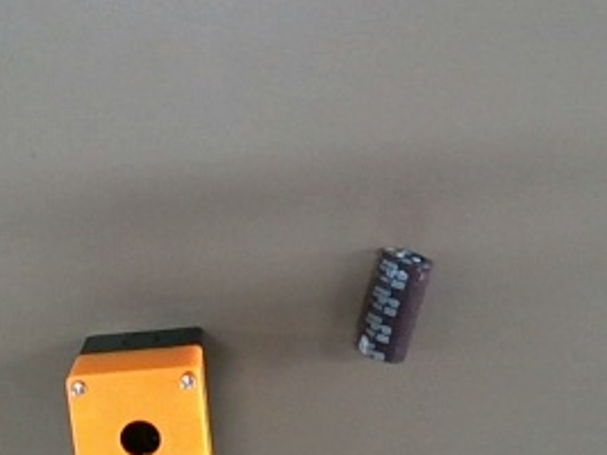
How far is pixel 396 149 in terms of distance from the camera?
0.510 m

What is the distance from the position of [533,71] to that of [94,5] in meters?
0.250

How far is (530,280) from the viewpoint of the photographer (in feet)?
1.759

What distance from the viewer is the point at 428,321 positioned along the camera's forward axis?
0.537 meters

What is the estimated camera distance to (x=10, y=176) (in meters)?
0.496

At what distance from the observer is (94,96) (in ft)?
1.604

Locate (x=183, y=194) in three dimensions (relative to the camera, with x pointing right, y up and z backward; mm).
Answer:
(-70, 19, -507)

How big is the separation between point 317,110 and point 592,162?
0.164 m

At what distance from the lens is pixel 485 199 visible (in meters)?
0.522

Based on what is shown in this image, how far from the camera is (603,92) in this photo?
51.2 cm

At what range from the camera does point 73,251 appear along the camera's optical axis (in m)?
0.509

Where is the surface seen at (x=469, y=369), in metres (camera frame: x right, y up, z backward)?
(0.100, -0.086, -0.547)

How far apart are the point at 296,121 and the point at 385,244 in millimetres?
90

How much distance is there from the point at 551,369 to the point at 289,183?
19.8 centimetres

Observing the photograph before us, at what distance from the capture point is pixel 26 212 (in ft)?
1.646

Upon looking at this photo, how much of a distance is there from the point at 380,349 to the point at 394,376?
0.131 feet

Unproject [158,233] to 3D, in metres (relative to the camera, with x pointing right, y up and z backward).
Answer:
(-0.085, -0.003, -0.511)

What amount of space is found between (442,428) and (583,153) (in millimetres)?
187
